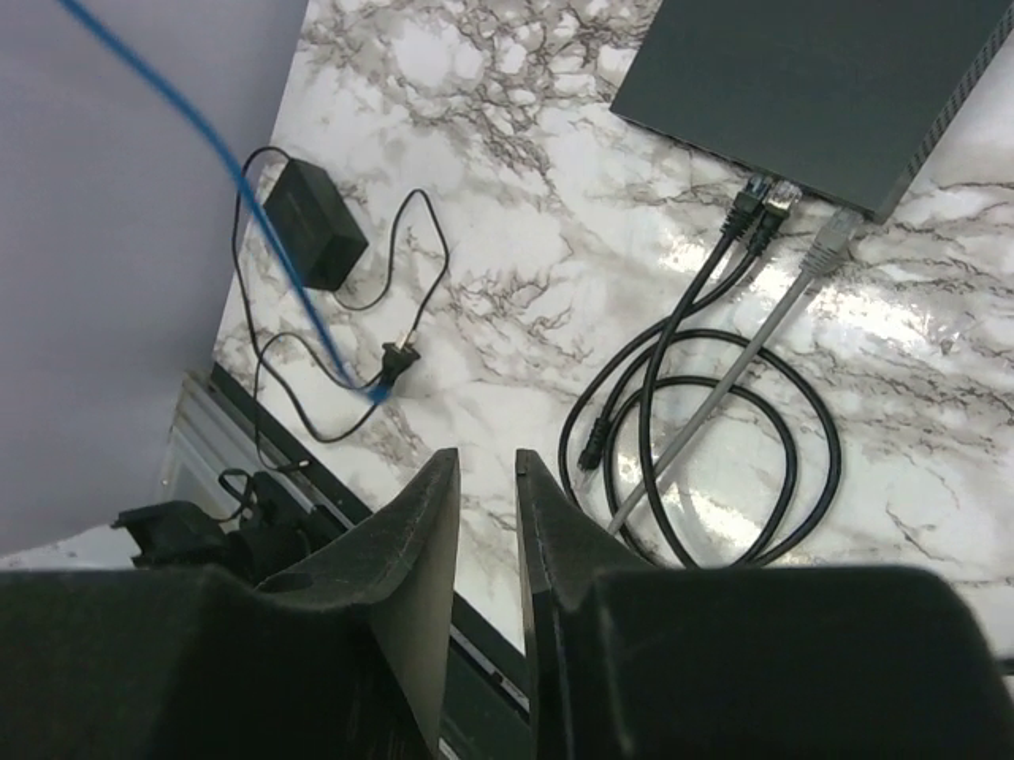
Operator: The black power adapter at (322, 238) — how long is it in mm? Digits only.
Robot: 111
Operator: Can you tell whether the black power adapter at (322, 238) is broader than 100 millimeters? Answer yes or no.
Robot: No.
